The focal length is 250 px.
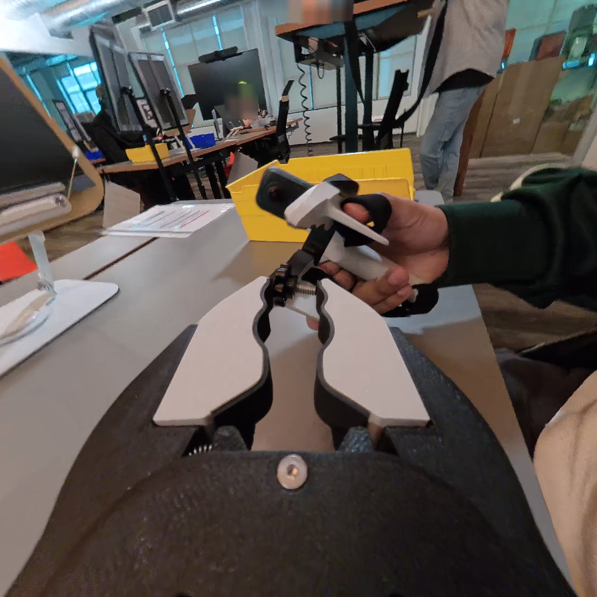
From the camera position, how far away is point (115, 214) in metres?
2.353

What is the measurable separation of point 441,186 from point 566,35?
3.428 metres

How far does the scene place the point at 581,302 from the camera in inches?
9.44

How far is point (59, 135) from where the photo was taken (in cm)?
30.9

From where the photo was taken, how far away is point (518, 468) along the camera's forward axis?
6.16 inches

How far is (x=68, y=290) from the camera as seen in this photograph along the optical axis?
40.6cm

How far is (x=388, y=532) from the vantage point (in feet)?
0.140

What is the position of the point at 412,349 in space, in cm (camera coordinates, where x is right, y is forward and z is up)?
(3.7, 8.3, -1.6)

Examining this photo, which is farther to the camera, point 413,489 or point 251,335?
point 251,335

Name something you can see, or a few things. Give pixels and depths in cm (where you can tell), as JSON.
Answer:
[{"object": "black-knobbed bolt", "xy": [281, 287], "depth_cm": 13.0}, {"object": "tabletop", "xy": [151, 310], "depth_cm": 34.2}, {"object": "smaller yellow bin", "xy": [146, 152]}, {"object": "wood-edged panel", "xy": [33, 161], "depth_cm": 28.5}]

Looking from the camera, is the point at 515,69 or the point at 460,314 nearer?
the point at 460,314

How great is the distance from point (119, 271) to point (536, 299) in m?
0.583

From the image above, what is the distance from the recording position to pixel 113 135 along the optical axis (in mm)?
2435

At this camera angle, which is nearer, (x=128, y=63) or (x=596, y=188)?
(x=596, y=188)

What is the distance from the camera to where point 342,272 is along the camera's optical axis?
22.8 centimetres

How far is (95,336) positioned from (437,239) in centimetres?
39.1

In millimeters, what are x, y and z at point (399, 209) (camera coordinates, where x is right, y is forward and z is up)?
(78, 197, 69)

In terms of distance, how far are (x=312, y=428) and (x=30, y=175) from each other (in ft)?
1.304
